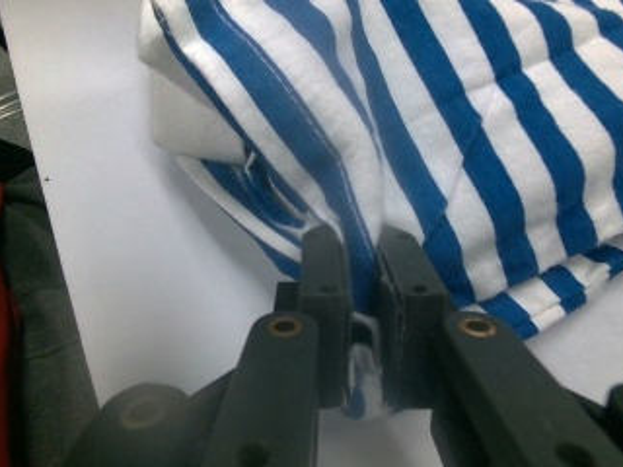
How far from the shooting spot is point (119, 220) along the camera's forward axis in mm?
145

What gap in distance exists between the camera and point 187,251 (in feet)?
0.46

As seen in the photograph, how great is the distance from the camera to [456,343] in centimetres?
6.5

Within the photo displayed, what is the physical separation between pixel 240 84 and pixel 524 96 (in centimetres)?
9.2

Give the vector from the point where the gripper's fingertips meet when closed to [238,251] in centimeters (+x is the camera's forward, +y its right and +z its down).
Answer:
(1.6, -3.2, -0.1)

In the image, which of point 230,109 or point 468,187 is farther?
point 468,187

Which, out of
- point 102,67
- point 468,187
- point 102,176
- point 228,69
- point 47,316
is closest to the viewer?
point 228,69

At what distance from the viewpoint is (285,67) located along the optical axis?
0.321 feet

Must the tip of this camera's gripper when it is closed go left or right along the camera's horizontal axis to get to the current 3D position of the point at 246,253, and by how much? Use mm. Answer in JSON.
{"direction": "left", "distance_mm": 30}

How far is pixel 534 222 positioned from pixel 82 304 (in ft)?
0.44

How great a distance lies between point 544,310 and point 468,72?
0.231ft

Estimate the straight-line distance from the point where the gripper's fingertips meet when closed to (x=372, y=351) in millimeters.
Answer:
28

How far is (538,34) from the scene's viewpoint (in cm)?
13.4

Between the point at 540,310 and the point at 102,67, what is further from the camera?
the point at 102,67

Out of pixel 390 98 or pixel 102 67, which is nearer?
pixel 390 98

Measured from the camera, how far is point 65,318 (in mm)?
226

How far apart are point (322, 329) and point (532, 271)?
7.1 centimetres

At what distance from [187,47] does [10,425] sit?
0.19m

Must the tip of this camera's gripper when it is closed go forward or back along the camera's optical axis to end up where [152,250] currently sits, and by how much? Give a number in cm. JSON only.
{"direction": "forward", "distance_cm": 2.7}

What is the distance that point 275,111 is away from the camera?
3.86 inches

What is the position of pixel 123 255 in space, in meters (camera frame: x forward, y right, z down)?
(0.138, -0.061, 0.007)

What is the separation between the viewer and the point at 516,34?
0.13m

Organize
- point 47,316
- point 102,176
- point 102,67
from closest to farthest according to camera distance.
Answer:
point 102,176
point 102,67
point 47,316

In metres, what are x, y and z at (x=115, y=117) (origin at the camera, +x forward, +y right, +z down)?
(0.169, -0.078, -0.046)

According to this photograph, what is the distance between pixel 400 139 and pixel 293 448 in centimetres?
10.0

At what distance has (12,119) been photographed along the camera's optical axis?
45.12 inches

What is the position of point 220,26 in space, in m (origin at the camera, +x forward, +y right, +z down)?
(0.099, -0.021, -0.049)
